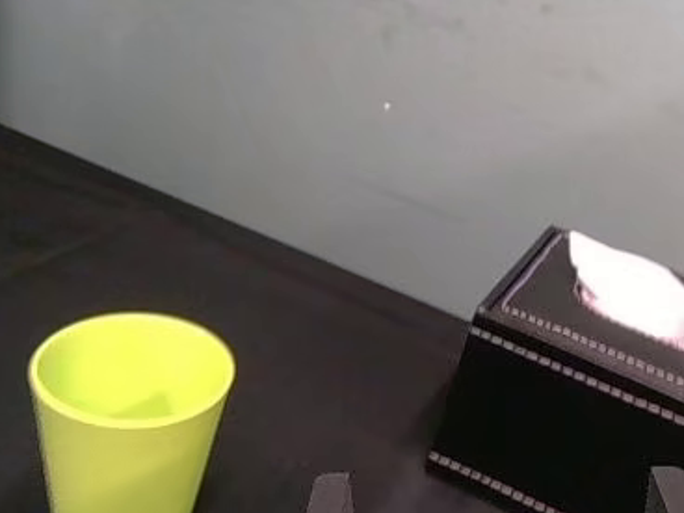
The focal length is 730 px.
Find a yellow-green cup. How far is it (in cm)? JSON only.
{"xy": [131, 385], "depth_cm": 27.9}
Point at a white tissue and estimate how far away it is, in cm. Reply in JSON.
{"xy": [629, 289], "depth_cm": 34.6}
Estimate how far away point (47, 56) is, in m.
0.88
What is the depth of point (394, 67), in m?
0.73
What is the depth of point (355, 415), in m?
0.38
